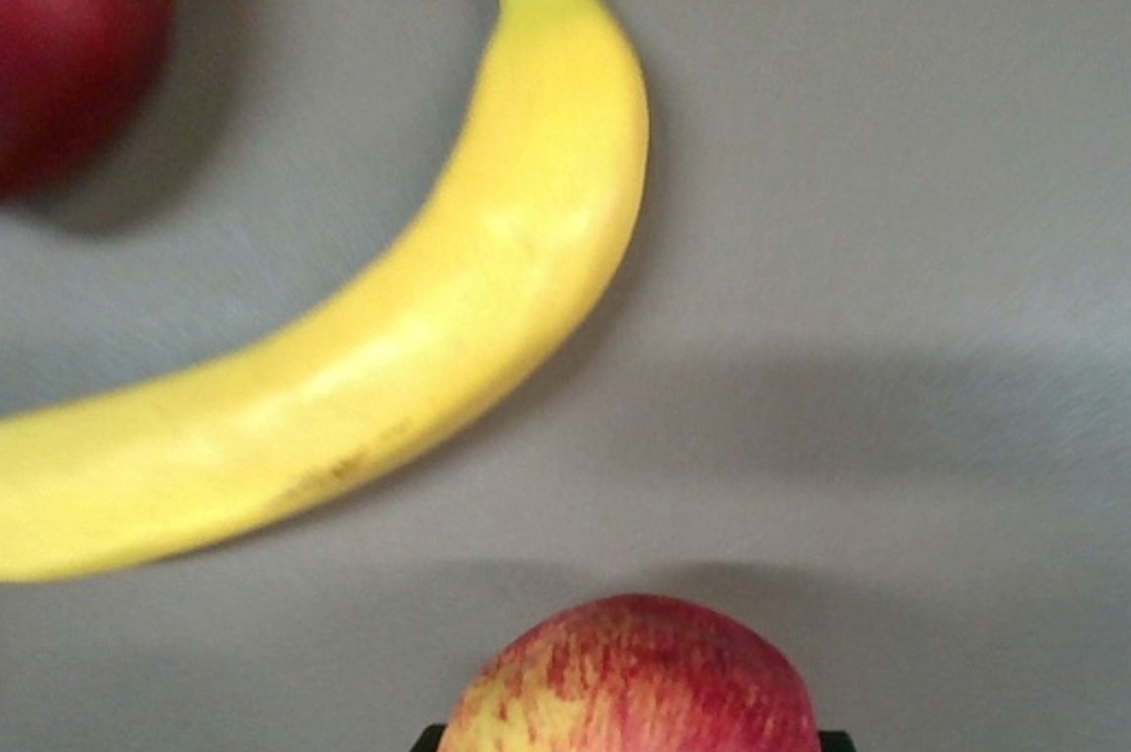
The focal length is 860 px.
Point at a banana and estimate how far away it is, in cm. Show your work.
Location: (183, 460)
Endpoints: (74, 575), (627, 40)
Span in pixels = sqrt((627 - 74)**2 + (575 - 40)**2) = 769 px
Physical span ~ 15.8 cm
Depth = focal length * physical span / span in pixels = 860 * 15.8 / 769 = 17.7 cm
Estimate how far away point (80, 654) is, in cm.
20.4
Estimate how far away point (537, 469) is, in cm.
20.2
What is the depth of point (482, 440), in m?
0.201
